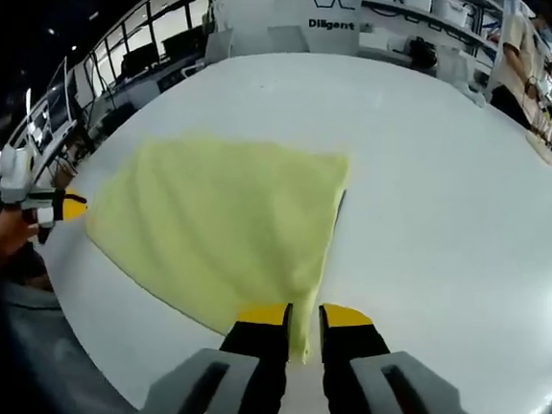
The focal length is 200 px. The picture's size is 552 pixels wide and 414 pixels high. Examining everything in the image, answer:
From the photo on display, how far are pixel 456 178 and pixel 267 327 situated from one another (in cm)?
29.5

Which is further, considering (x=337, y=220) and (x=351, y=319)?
(x=337, y=220)

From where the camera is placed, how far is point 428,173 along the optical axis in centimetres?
20.6

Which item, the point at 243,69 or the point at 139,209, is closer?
the point at 139,209

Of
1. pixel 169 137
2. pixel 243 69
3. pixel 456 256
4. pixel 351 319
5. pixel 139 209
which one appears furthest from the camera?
pixel 243 69

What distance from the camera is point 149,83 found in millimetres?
1485

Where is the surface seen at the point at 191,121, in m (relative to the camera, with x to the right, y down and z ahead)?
(-0.176, -0.172, 0.361)

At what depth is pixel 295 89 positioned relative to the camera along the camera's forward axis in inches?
15.75

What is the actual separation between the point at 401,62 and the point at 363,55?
0.397 metres

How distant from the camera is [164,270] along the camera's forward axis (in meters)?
0.157

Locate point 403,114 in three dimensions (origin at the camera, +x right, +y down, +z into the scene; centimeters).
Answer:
(24.2, -18.4, 30.6)

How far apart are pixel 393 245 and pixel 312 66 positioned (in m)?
0.634

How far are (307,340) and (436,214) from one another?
182mm

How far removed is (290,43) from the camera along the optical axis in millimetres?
1444

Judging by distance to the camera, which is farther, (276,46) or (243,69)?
(276,46)

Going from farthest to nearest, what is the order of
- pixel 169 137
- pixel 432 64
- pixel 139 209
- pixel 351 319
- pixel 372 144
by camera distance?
1. pixel 432 64
2. pixel 169 137
3. pixel 372 144
4. pixel 139 209
5. pixel 351 319

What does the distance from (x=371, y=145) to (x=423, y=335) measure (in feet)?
0.784

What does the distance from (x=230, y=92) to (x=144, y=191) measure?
0.341m

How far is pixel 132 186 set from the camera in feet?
0.787

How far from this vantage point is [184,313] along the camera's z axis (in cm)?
14.1

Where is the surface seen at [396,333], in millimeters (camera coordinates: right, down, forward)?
(88, 98, 111)

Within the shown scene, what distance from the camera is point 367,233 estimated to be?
169 millimetres

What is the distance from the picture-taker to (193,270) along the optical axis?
0.501ft
